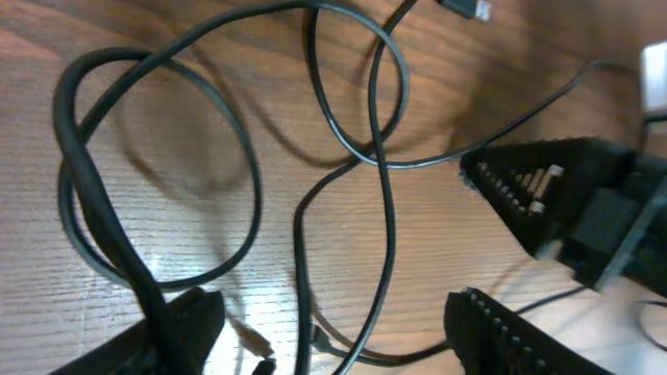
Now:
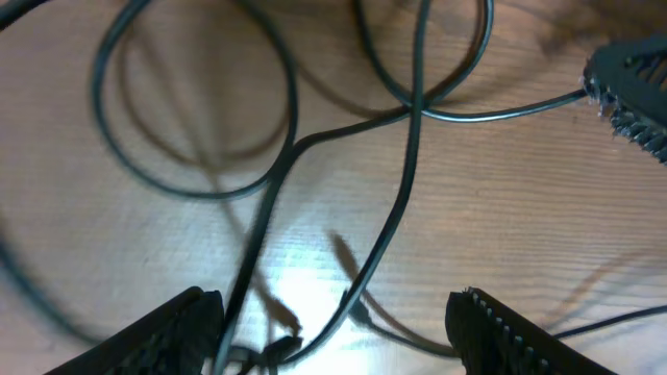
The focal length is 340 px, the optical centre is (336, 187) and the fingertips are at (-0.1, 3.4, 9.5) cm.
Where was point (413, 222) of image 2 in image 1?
[359, 253]
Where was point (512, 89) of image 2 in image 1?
[431, 141]
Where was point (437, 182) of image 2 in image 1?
[378, 219]
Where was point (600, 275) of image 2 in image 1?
[503, 280]
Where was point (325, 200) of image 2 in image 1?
[285, 242]
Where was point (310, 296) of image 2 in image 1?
[276, 326]
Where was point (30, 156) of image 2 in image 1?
out of view
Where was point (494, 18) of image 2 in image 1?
[411, 87]
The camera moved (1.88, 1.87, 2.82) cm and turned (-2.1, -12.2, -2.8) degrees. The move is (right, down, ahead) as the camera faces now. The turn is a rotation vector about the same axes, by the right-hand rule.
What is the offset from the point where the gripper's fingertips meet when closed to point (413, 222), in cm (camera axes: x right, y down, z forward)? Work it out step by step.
Same point in image 1: (359, 253)
Lens distortion: small
With the camera's turn undone = (359, 253) rotated by (2.1, 12.2, 2.8) degrees = (430, 245)
Shift in y = 245 − 222 = 23 px
Pixels from centre = 245 − 187 = 58 px
Depth = (focal length × move down − pixels from centre × move ahead) / shift = (340 × 1.87 − 58 × 2.82) / 23 = (635.8 − 163.56) / 23 = 472.24 / 23 = 20.5 cm
Right of the camera = (x − centre x) × depth / focal length = (413 − 336) × 20.5 / 340 = 4.6 cm
Down from the camera = (y − centre y) × depth / focal length = (222 − 187) × 20.5 / 340 = 2.1 cm
Offset = (right, down, depth) − fingertips = (4.6, 2.1, 20.5) − (-0.1, 3.4, 9.5) = (4.7, -1.3, 11.0) cm
If I closed now, would that point be between the fingertips? no
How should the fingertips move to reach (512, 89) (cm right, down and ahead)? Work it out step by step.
Same point in image 1: (431, 141)
Lens distortion: small
With the camera's turn undone = (431, 141) rotated by (2.1, 12.2, 2.8) degrees = (519, 131)
Shift in y = 131 − 89 = 42 px
Pixels from centre = 131 − 187 = -56 px
Depth = (focal length × move down − pixels from centre × move ahead) / shift = (340 × 1.87 − (-56) × 2.82) / 42 = (635.8 − (-157.92)) / 42 = 793.72 / 42 = 18.9 cm
Right of the camera ≈ 9.9 cm
Down from the camera ≈ -5.6 cm
Offset = (right, down, depth) − fingertips = (9.9, -5.6, 18.9) − (-0.1, 3.4, 9.5) = (10.0, -9.0, 9.4) cm
If I closed now, would that point be between the fingertips? no
